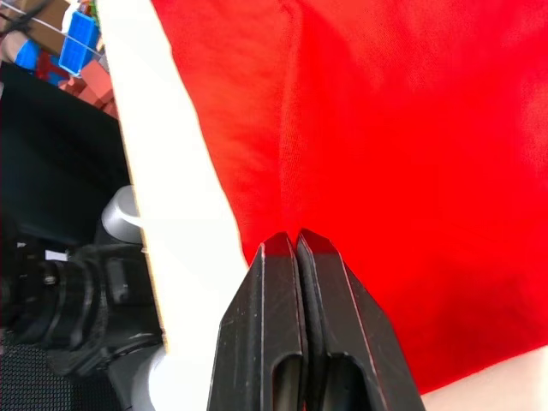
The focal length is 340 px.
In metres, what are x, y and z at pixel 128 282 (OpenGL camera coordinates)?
(-0.144, -0.078, -0.328)

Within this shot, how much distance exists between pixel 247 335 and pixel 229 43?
0.18 metres

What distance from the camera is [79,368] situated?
308mm

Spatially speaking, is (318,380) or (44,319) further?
(44,319)

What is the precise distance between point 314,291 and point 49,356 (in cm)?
36.0

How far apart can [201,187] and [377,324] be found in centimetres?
14.9

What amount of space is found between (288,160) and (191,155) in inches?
4.51

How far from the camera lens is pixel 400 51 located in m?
0.14

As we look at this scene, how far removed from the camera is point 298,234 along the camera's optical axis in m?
0.09

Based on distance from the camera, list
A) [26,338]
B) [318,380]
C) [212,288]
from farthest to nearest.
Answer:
[26,338] > [212,288] > [318,380]

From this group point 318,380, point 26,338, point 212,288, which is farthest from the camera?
point 26,338

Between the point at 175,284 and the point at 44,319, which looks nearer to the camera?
the point at 175,284

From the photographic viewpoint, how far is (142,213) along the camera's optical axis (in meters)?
0.22

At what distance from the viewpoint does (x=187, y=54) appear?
20.9 centimetres

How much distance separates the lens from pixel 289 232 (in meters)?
0.09

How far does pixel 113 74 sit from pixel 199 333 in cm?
25.8

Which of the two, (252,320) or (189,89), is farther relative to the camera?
(189,89)

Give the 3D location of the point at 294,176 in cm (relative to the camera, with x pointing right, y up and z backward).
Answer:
(0.7, 0.9, -10.8)

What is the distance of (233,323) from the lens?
62 millimetres

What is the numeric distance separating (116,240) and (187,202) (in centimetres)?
26.5

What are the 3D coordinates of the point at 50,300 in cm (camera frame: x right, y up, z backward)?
(-19.0, -8.3, -28.0)

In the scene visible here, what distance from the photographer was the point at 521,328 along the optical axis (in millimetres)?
94

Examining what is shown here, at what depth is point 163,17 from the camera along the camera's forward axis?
232 millimetres
